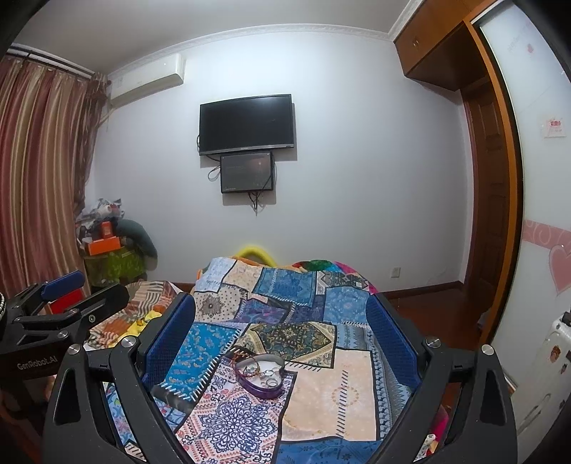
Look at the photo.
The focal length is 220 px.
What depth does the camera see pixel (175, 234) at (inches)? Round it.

Approximately 69 in.

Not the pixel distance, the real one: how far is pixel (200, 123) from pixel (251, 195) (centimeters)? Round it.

Approximately 73 cm.

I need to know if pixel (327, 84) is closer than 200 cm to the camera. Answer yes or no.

Yes.

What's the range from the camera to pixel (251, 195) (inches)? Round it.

Approximately 66 in.

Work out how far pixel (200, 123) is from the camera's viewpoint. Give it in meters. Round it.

Approximately 1.50 m.

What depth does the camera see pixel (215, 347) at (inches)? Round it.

Approximately 19 in.

